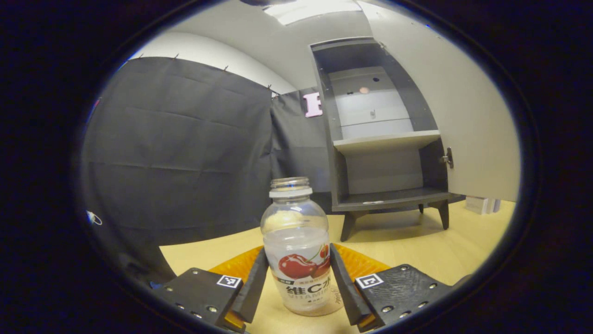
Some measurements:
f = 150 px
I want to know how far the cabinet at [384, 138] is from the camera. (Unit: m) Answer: ~0.209 m
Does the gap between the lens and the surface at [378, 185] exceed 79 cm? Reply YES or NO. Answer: NO
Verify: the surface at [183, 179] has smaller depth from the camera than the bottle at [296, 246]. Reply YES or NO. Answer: NO
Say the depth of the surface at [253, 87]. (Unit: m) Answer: ~0.740 m
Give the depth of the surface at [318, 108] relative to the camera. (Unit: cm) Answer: ~71.1 cm
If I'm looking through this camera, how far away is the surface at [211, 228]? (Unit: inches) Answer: ~18.4 in
